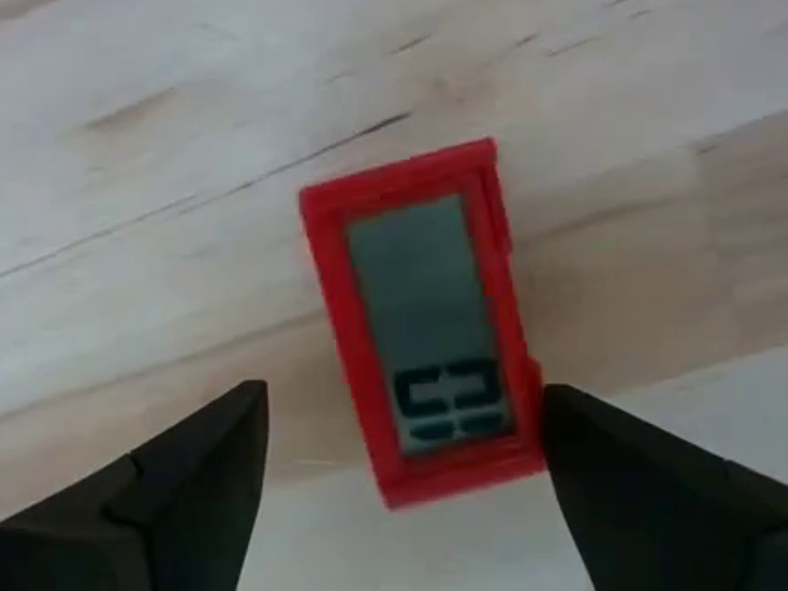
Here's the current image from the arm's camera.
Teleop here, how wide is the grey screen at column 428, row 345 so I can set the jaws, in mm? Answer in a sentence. A gripper closing on the grey screen at column 428, row 345 needs an opening of about 21 millimeters.
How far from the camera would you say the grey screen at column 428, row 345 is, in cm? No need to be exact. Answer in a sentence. The camera sees the grey screen at column 428, row 345 at a depth of 11 centimeters.
